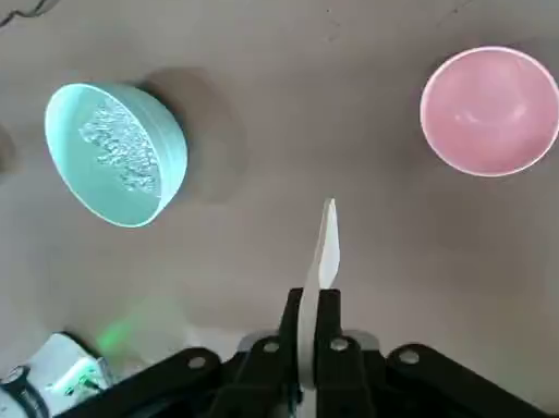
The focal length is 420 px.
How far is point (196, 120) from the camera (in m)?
0.58
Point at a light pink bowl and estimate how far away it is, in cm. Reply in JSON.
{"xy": [490, 107], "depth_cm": 41.3}
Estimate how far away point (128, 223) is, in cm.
56.0
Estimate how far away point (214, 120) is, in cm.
56.8
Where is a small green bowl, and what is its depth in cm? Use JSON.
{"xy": [94, 183], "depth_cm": 59.5}
